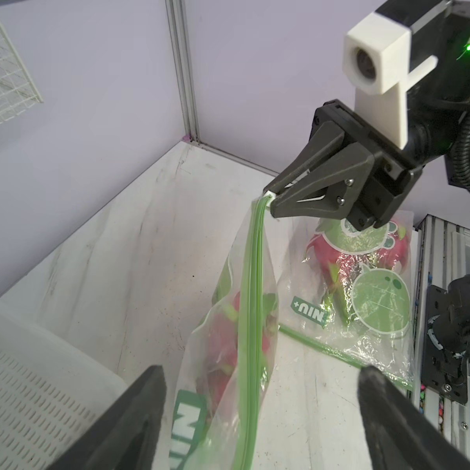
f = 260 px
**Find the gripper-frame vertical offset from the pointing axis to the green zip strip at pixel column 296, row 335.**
down by 28.4 centimeters

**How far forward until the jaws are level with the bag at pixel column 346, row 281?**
around 33.0 centimeters

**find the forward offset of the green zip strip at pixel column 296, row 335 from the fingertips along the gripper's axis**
around 28.4 centimeters

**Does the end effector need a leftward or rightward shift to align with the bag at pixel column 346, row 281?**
right

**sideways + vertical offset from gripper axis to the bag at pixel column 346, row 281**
right by 14.7 centimeters, down by 20.6 centimeters

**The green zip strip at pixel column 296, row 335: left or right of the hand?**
right

